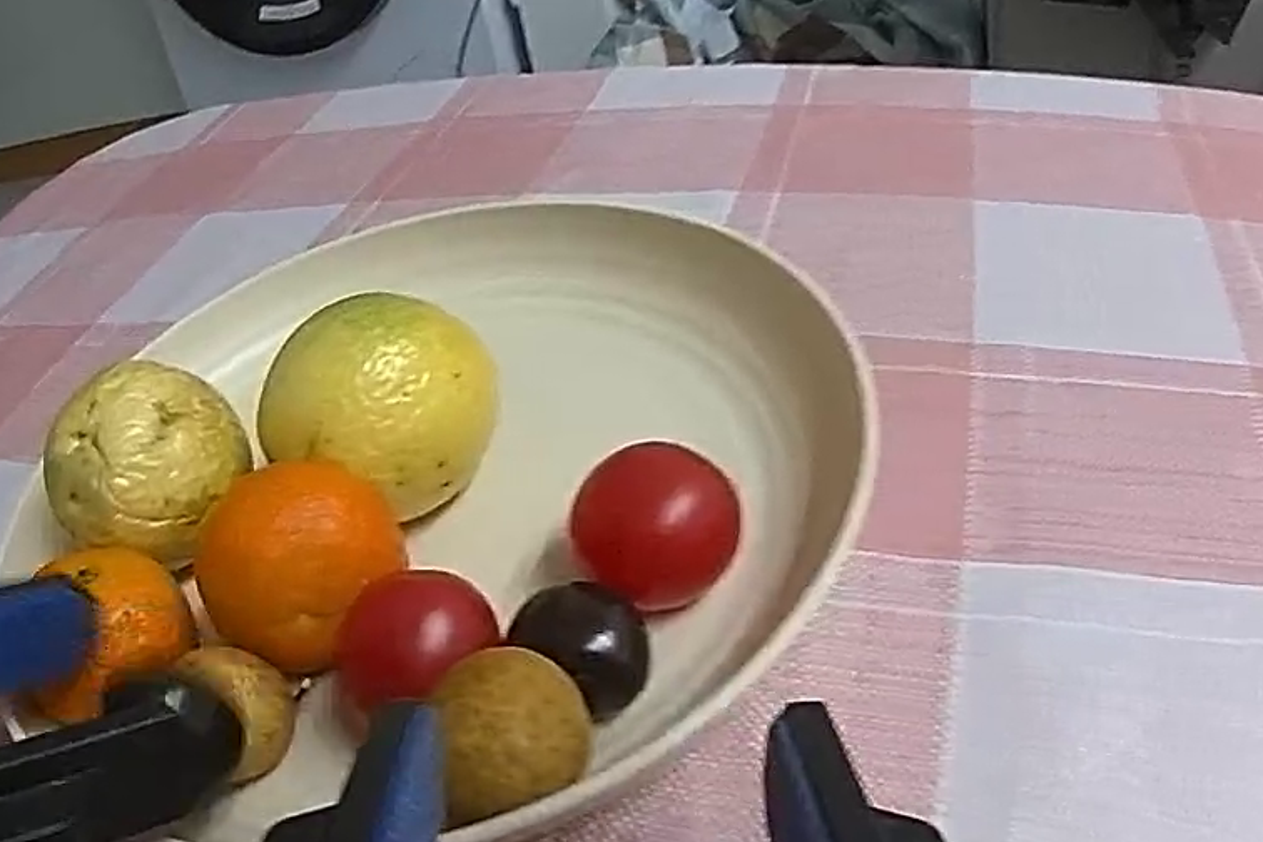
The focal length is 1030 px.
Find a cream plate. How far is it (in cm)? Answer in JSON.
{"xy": [622, 328], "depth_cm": 27.2}
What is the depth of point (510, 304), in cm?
28.8
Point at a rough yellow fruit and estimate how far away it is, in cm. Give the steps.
Position in the image: (381, 388)
Edge pixels: (282, 348), (486, 445)
Span in the image = sqrt((486 - 282)^2 + (445 - 348)^2) = 226 px
Actual span ≈ 5.0 cm
Depth = focal length * actual span / span in the image = 1030 * 5.0 / 226 = 22.8 cm
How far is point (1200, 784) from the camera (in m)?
0.15
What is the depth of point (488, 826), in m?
0.14
